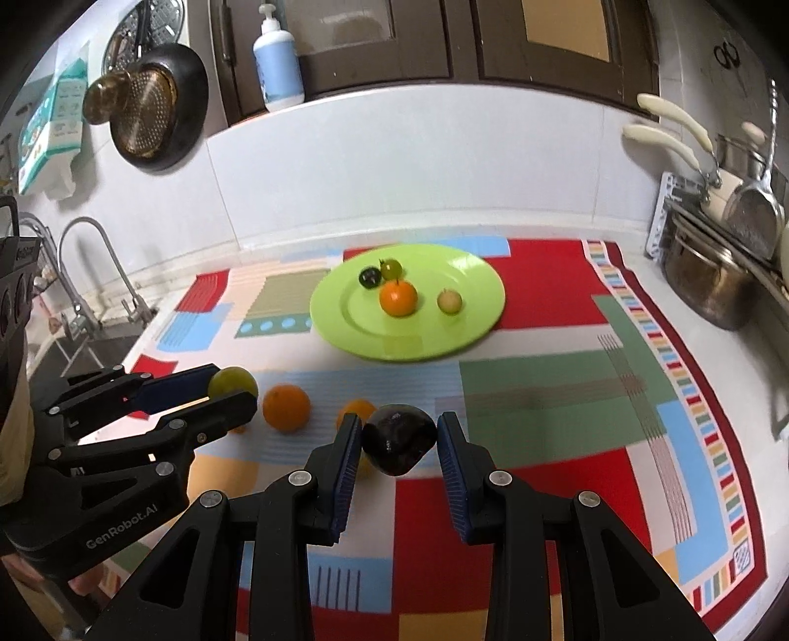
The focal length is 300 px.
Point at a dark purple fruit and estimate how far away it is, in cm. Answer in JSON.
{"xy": [398, 439], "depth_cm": 10.7}
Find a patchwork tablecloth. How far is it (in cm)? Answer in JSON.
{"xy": [543, 389], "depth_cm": 23.9}
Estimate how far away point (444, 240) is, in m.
0.416
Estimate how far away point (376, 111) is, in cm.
30.6
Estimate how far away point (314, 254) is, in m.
0.429
